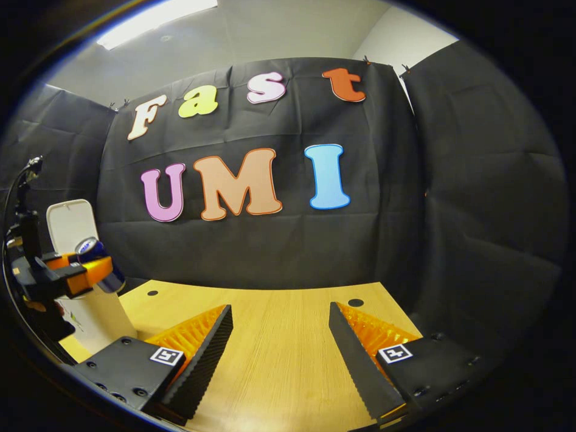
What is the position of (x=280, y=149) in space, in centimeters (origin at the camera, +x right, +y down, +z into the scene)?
(-2.6, -31.7, 79.8)

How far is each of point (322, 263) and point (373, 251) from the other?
22.8 centimetres

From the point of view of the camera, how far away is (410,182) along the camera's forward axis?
740mm

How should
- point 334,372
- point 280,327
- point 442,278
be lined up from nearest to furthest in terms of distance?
1. point 334,372
2. point 280,327
3. point 442,278

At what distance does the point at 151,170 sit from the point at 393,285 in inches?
54.38

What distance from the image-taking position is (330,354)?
36.9cm

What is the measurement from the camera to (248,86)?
0.82 m

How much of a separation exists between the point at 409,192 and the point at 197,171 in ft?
3.10

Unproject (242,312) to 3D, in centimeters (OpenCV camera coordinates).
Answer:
(-15.1, 37.3, 60.2)

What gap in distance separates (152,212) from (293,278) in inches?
31.36

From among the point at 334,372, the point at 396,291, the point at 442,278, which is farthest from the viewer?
the point at 396,291

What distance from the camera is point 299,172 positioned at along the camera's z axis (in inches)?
31.21

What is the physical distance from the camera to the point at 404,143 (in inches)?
28.63

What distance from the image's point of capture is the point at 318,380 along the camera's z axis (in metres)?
0.28

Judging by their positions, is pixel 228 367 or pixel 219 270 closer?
pixel 228 367

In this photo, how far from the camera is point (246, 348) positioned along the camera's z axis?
1.314 feet

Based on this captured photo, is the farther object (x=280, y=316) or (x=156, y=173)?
(x=156, y=173)

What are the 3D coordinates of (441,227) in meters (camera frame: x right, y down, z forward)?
(0.644, 0.033, 0.655)

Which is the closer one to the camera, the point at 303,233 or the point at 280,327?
the point at 280,327

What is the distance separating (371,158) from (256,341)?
0.85m

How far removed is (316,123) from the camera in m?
0.78

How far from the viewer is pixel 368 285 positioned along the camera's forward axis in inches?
30.21

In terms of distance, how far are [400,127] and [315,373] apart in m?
1.04
